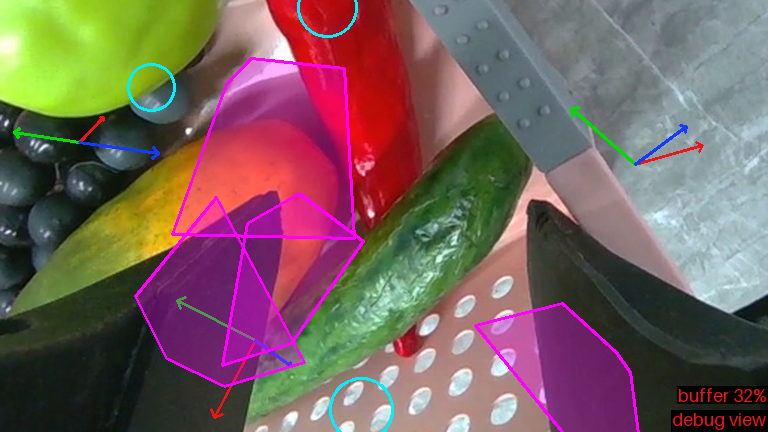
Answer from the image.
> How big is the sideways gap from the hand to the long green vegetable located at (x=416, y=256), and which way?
The lateral offset of the long green vegetable located at (x=416, y=256) from the gripper fingertips is 0.1 inches to the right.
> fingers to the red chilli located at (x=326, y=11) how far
The distance from the fingertips to the red chilli located at (x=326, y=11) is 2.1 inches.
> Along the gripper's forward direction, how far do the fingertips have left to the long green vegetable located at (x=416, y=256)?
The axial distance from the jaws to the long green vegetable located at (x=416, y=256) is 0.3 inches.
